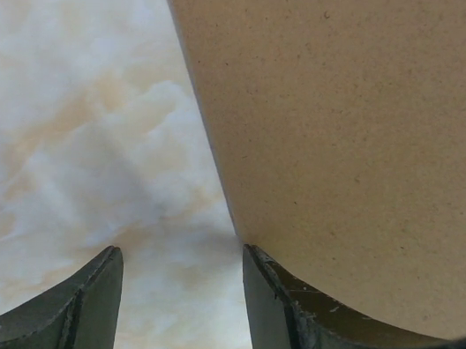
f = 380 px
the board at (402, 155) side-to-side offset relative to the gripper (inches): right 3.2
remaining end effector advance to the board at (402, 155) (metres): 0.023
